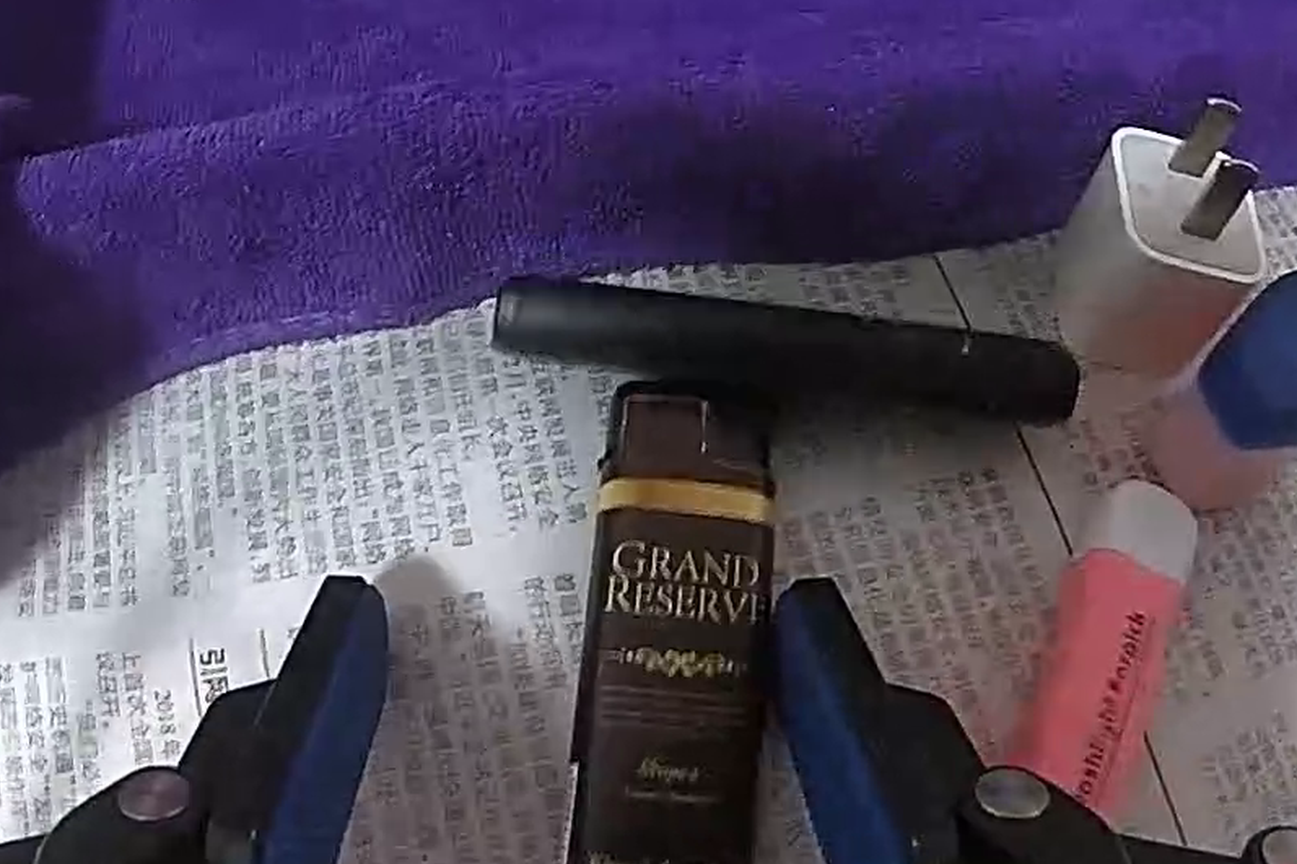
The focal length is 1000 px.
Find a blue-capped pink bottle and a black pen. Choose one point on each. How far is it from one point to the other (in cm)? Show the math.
Blue-capped pink bottle: pixel (1268, 384), depth ≈ 10.7 cm
Black pen: pixel (780, 344), depth ≈ 13.0 cm
Offset across the image ≈ 6.3 cm
Depth offset = 13.0 − 10.7 = 2.3 cm
Distance = √(offset across the image² + depth offset²) = √(6.3² + 2.3²) = 6.7 cm
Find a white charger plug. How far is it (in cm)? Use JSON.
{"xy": [1162, 246], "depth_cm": 12.5}
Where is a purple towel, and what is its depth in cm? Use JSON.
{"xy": [593, 34], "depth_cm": 17.7}
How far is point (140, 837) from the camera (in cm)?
6.9
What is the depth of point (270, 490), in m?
0.134
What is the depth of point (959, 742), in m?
0.083
